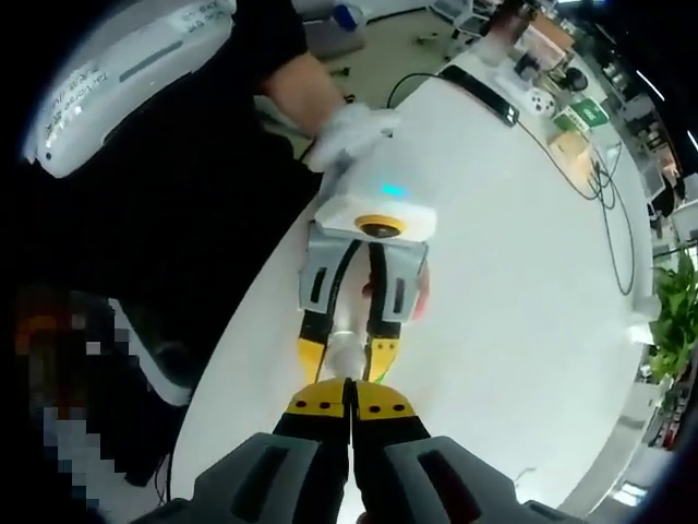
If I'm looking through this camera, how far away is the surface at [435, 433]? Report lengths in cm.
22.9 cm.
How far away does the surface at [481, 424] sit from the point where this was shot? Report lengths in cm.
The camera is 23.5 cm from the surface at [481, 424].
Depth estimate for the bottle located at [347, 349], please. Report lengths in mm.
Around 173 mm.
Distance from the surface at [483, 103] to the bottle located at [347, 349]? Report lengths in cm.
About 44.3 cm, straight-line.
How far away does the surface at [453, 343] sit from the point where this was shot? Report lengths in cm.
Approximately 24.3 cm.
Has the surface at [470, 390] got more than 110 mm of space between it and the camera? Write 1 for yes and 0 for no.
1
